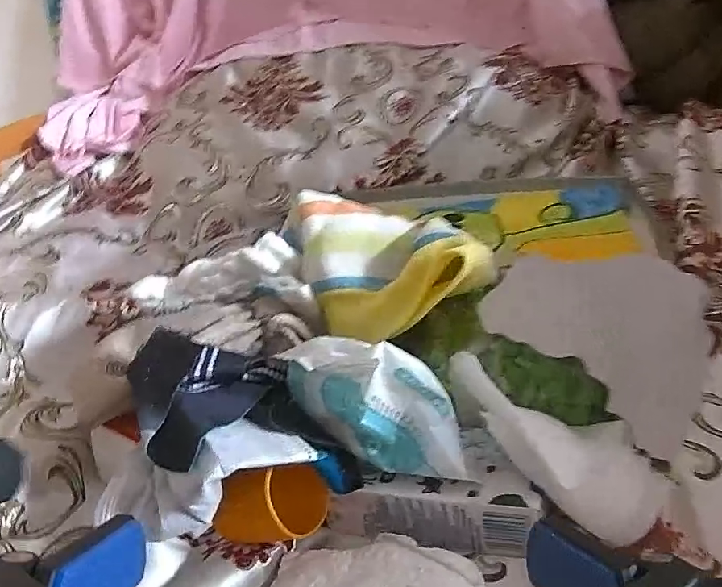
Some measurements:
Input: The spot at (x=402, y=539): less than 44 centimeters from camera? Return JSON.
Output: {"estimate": true}
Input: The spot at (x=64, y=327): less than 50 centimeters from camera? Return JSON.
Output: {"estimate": true}
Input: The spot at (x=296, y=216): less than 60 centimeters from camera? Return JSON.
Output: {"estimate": true}
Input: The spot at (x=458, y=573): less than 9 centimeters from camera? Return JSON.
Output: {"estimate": false}
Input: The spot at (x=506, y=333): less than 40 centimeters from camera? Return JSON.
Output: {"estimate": true}
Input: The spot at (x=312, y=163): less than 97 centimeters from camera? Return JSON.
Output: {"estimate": true}
